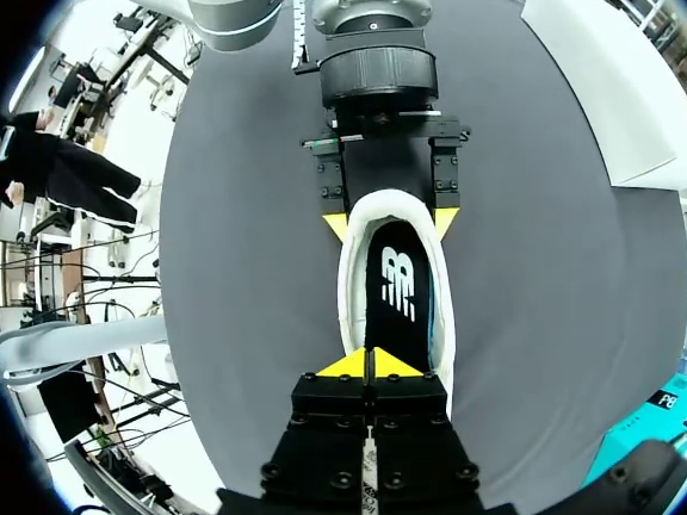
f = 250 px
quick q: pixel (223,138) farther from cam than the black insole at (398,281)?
yep
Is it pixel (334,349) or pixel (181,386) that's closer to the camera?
I'd say pixel (334,349).
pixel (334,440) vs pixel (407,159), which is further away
Pixel (407,159) is deeper.
